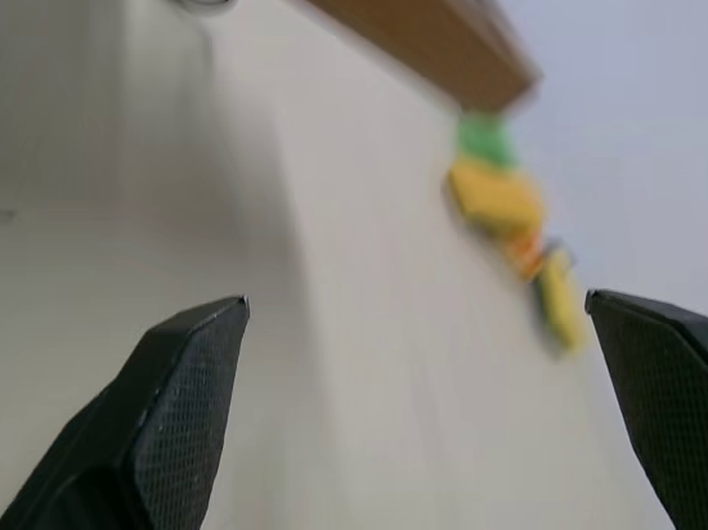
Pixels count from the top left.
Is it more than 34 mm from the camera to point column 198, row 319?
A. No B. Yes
B.

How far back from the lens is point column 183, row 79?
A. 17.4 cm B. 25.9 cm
B.

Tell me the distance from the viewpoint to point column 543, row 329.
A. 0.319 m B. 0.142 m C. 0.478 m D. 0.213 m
C.

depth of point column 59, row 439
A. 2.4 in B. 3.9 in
A.

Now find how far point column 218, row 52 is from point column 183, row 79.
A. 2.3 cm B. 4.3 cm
B.

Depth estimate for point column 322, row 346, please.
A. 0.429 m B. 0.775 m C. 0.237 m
C.

